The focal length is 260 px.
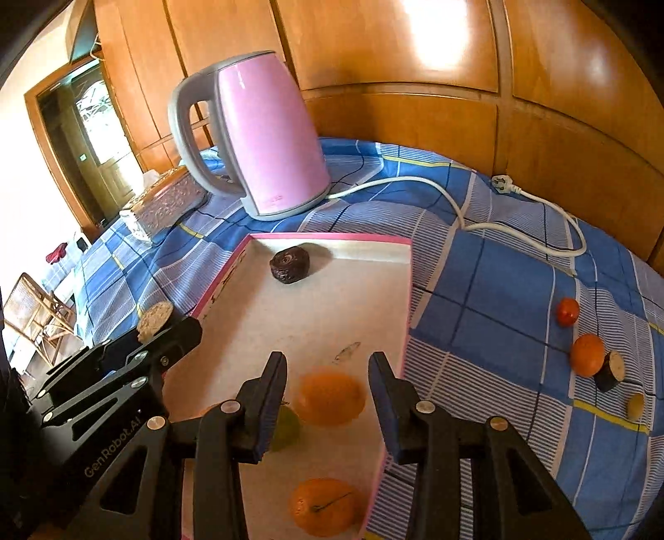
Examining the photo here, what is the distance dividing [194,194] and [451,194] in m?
0.482

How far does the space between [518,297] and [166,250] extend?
50.3 centimetres

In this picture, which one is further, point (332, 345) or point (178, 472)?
point (332, 345)

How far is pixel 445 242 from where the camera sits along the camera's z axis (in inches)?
9.65

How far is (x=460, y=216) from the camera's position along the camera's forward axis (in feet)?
0.932

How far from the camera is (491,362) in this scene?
0.171 m

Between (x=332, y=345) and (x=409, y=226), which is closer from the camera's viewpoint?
(x=332, y=345)

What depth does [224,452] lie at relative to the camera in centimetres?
5.5

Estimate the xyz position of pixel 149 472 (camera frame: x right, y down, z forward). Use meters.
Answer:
(-0.046, 0.048, 0.041)

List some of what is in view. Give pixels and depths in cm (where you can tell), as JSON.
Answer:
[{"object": "tray", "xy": [291, 308], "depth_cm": 23.7}, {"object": "green fruit", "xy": [286, 428], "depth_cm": 14.3}, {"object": "orange", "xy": [330, 399]}, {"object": "small red fruit", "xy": [567, 312]}]

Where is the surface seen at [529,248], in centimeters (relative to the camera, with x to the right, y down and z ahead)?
(23.3, -4.7, 22.2)

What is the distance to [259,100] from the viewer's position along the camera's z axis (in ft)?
0.763

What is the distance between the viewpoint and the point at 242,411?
0.073 m

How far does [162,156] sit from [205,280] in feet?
3.227

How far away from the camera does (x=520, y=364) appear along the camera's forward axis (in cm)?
16.2

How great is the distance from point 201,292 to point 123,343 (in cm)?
16.2

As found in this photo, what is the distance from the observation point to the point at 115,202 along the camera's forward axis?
2.399 metres

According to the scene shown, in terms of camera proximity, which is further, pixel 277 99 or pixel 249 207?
pixel 249 207
